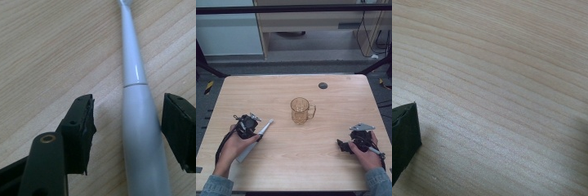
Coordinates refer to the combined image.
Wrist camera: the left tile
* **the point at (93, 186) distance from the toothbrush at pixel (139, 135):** 2 in.
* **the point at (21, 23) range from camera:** 6 in.
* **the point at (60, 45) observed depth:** 5 in.
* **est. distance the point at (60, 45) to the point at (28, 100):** 2 in.
